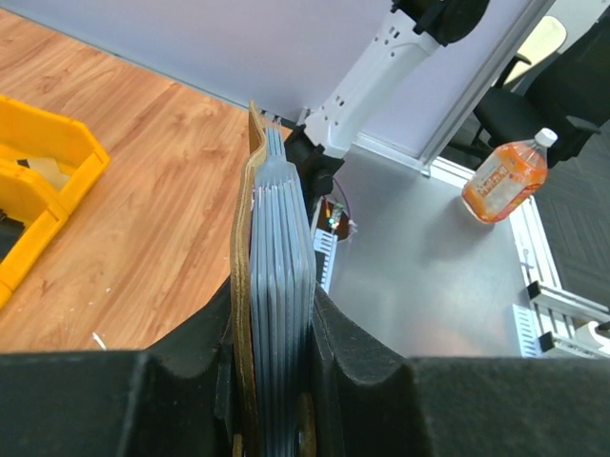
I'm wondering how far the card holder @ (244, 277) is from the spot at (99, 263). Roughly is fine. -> Just about 497 millimetres.
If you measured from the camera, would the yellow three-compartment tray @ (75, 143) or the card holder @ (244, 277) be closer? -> It looks like the card holder is nearer.
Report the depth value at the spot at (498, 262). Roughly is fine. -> Estimated at 807 millimetres.
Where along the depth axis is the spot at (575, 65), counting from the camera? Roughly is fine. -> 2328 millimetres, roughly.
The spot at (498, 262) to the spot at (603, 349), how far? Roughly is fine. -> Around 221 millimetres, point to point.
